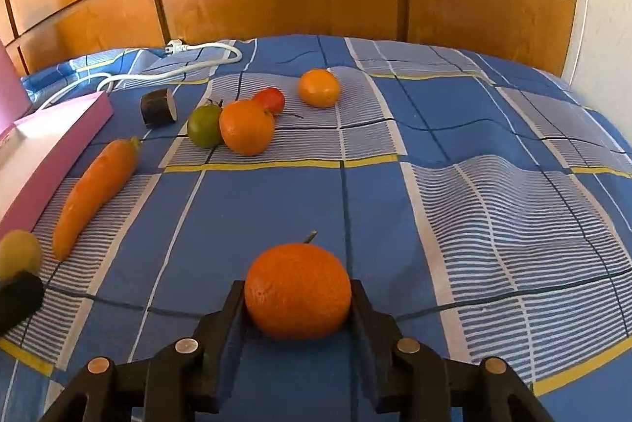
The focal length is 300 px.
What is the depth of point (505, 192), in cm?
15.5
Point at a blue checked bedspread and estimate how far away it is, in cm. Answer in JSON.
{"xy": [474, 139], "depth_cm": 19.7}
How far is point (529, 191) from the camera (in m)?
0.16
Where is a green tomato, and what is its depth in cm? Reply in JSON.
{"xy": [203, 127], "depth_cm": 20.6}
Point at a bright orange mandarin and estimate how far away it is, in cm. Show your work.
Position in the image: (297, 289)
Endpoints: (244, 298), (351, 285)
Apparent span = √((351 - 244)² + (298 - 285)²) = 108 px
Actual span ≈ 3.7 cm
Depth = focal length × actual span / apparent span = 300 × 3.7 / 108 = 10.3 cm
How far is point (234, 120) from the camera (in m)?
0.19
